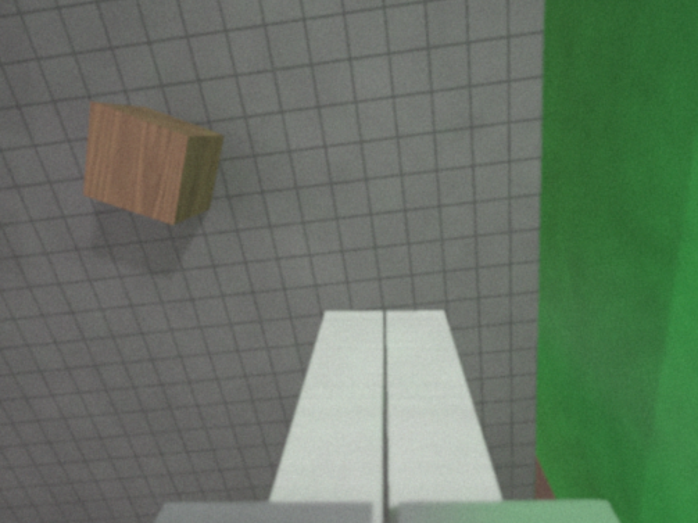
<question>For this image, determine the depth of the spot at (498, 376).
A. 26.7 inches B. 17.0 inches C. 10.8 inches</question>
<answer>C. 10.8 inches</answer>
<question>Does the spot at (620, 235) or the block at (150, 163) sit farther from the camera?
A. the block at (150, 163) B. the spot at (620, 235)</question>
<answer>B. the spot at (620, 235)</answer>
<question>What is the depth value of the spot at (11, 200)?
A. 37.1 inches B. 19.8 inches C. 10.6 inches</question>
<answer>C. 10.6 inches</answer>
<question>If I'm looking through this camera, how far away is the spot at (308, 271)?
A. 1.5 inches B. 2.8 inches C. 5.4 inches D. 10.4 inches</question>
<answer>D. 10.4 inches</answer>
